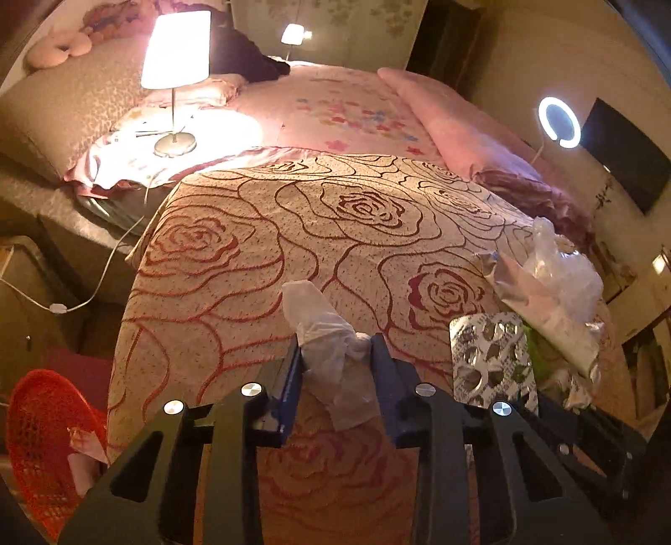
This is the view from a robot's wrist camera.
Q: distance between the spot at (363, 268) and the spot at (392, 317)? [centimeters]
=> 3.9 centimeters
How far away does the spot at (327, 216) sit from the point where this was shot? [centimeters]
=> 19.7 centimeters
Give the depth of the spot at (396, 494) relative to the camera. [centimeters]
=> 9.5 centimeters
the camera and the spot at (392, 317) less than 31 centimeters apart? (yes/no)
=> yes
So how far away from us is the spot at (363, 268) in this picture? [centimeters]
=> 17.3 centimeters
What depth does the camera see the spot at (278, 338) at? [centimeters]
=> 13.3 centimeters
